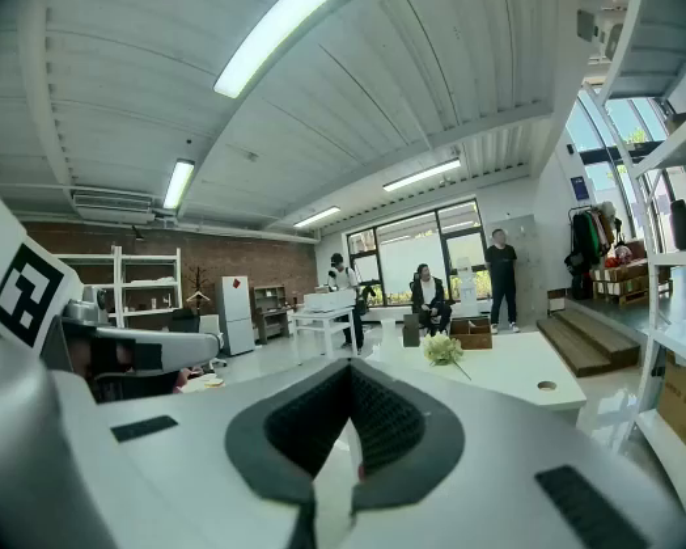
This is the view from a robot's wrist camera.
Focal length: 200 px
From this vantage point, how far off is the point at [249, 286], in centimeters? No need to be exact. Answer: 424 cm
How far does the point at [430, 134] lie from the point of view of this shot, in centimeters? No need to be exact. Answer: 203 cm
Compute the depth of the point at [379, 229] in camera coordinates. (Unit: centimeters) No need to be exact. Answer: 492 cm
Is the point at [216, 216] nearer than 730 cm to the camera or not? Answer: Yes
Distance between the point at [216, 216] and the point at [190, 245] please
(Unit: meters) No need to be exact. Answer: 0.80 m
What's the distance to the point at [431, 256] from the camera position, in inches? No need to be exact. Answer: 163 in
